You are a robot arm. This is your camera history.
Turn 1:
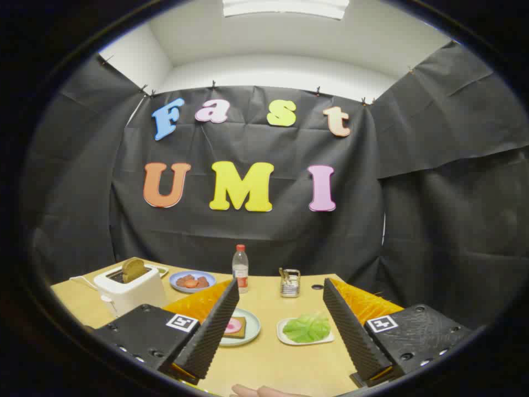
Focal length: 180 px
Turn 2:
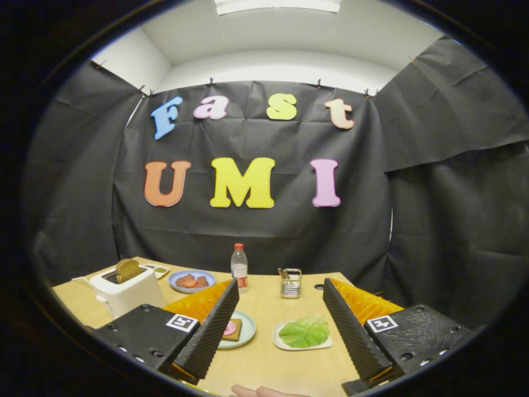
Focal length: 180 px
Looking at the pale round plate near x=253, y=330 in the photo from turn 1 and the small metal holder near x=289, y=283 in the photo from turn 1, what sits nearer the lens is the pale round plate.
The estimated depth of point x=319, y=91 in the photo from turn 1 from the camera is 109.7 cm.
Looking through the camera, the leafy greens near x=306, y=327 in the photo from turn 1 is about 35.0 cm away.
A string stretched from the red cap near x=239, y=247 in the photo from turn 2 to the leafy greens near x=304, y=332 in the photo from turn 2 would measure 40.9 cm.
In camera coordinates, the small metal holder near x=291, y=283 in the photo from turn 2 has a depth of 59.7 cm.
